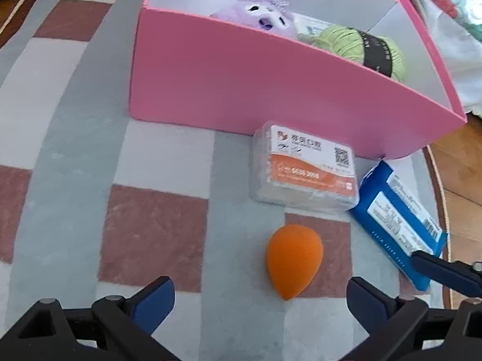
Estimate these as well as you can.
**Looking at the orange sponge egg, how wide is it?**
3.9 cm

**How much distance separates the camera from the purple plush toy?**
26.1 cm

